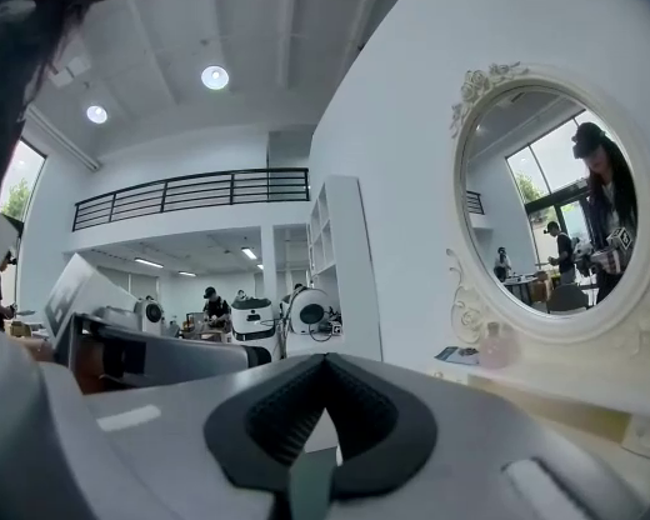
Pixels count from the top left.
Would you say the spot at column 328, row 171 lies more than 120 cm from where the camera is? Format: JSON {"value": true}
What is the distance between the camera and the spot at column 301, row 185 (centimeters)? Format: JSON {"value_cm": 382.5}
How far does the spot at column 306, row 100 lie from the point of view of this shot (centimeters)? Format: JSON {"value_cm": 376.2}
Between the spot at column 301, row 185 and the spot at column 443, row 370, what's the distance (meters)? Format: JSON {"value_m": 3.971}
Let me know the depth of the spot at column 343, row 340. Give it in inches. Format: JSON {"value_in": 44.3}
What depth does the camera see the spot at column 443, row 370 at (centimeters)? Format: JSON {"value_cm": 43.0}
